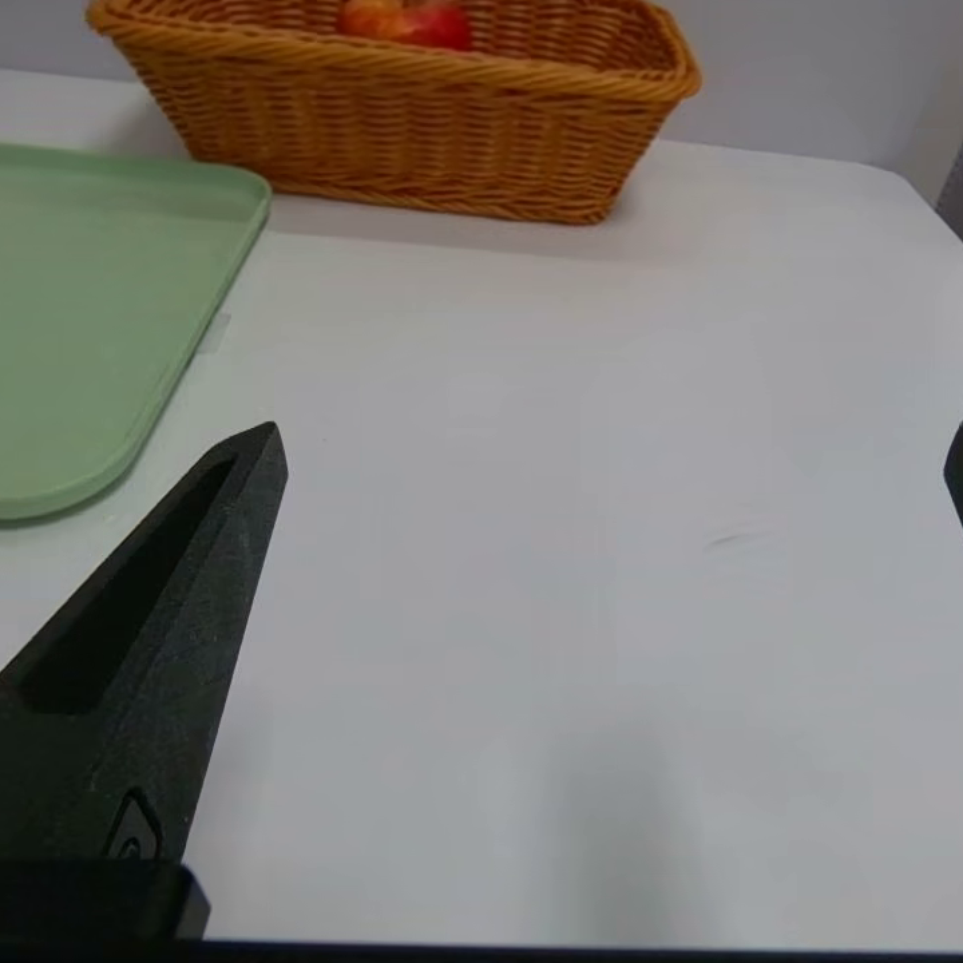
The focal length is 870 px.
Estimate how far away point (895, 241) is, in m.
0.518
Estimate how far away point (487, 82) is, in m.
0.397
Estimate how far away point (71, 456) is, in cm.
28.9
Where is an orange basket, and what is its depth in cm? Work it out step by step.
Position in the image: (498, 131)
Edges: (165, 111), (670, 111)
Apparent size = 670 − 165 = 505 px
Physical size ≈ 25.0 cm
Depth = focal length × physical size / apparent size = 870 × 25.0 / 505 = 43.1 cm
